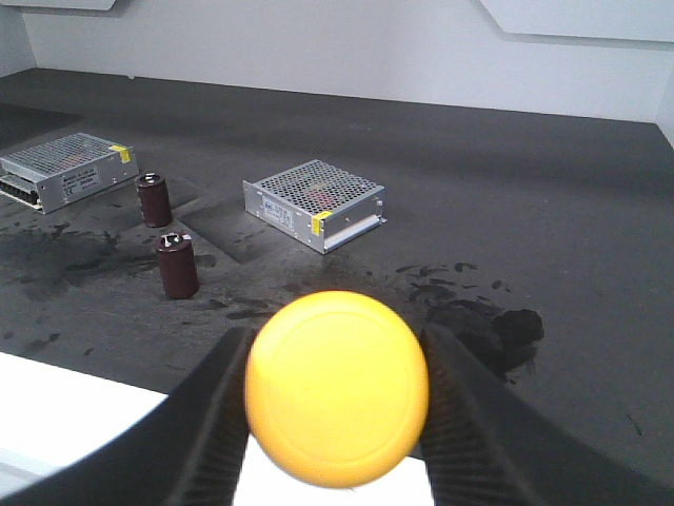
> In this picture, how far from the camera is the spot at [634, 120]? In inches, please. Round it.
That's 34 inches.
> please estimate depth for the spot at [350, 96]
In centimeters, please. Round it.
Depth: 98 centimeters.
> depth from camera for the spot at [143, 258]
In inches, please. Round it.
The spot at [143, 258] sits about 20 inches away.
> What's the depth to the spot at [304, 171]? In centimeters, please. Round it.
Somewhere near 59 centimeters.
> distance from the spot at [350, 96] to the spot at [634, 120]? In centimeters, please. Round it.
Just about 48 centimeters.
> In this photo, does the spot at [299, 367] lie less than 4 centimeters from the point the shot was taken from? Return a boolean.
False
